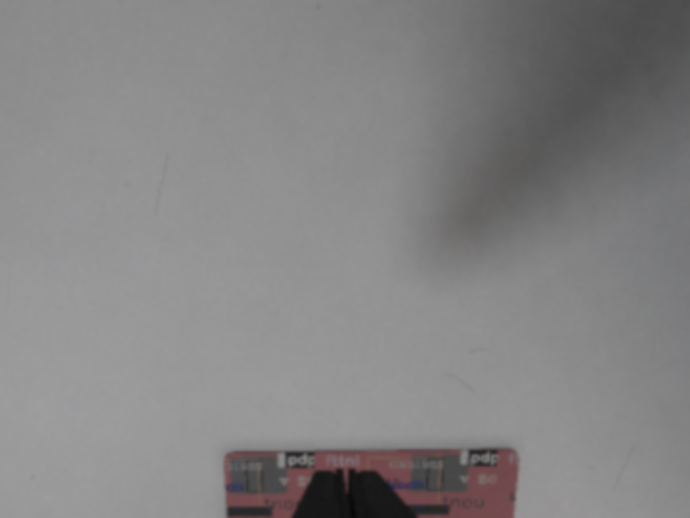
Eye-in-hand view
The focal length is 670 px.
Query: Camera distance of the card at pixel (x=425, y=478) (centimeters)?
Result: 19.7 centimeters
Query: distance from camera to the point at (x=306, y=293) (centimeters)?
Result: 17.8 centimeters
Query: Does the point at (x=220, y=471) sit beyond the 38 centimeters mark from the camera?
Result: Nope
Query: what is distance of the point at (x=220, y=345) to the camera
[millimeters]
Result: 181 millimeters
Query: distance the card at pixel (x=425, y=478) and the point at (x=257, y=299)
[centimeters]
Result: 7.4 centimeters
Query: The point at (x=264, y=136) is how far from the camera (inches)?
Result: 6.5 inches
